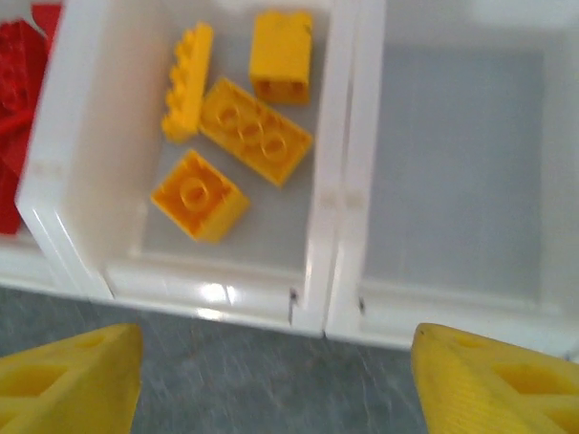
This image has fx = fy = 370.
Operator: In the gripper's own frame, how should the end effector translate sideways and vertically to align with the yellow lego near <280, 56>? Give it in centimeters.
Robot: right: 0.1cm, up: 5.5cm
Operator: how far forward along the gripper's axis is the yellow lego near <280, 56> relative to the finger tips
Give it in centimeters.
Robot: 14.2cm
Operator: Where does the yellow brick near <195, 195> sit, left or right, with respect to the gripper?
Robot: left
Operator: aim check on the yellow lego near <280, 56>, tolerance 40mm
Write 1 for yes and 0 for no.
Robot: 0
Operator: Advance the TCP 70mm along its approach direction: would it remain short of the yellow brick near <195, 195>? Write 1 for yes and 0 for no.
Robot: 1
